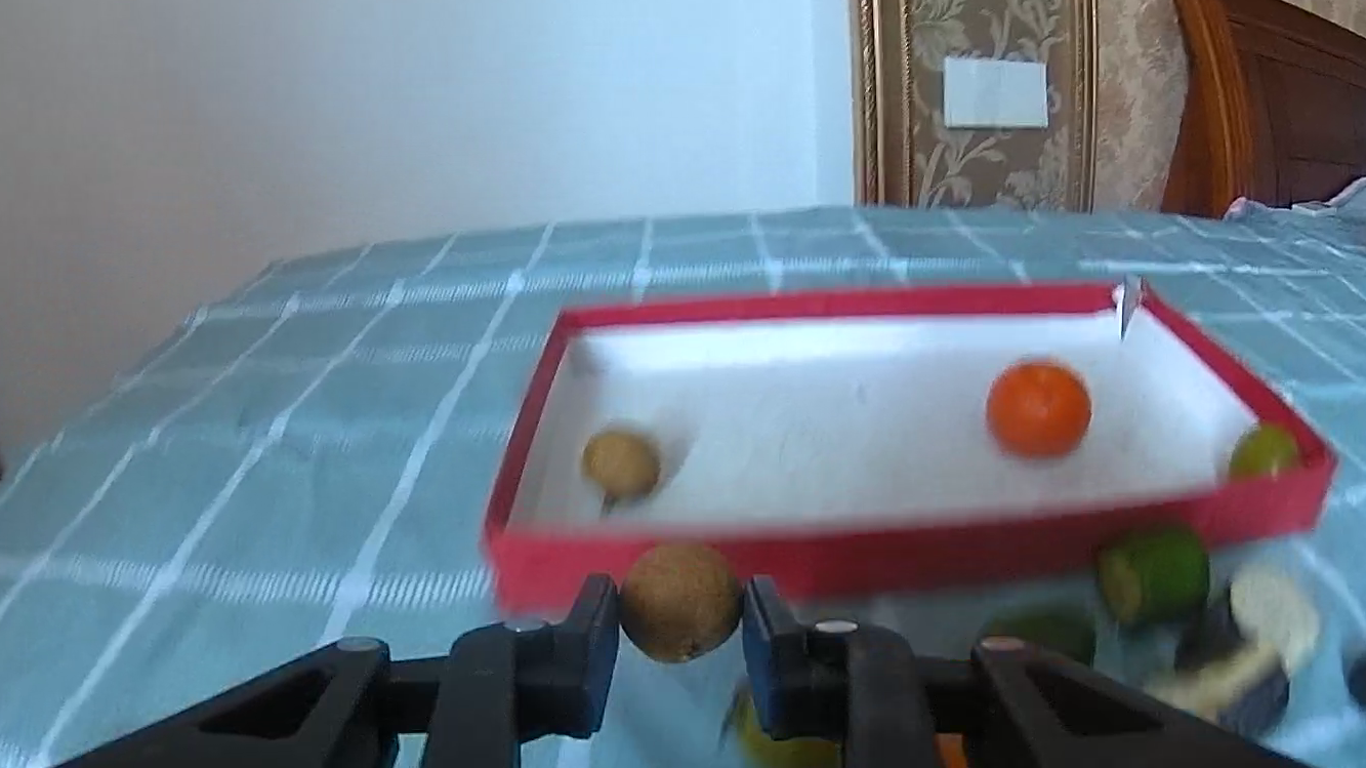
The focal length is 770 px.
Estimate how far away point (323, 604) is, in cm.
24.2
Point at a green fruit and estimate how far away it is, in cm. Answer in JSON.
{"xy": [1265, 453], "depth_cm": 23.4}
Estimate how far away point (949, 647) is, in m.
0.212
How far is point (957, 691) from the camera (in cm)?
8.9
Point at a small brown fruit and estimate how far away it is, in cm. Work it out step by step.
Position in the image: (678, 597)
Edge pixels: (680, 543), (680, 661)
Size in pixels = 661 - 543 = 118 px
Real size ~ 2.3 cm
Depth = focal length * real size / size in pixels = 770 * 2.3 / 118 = 15.0 cm
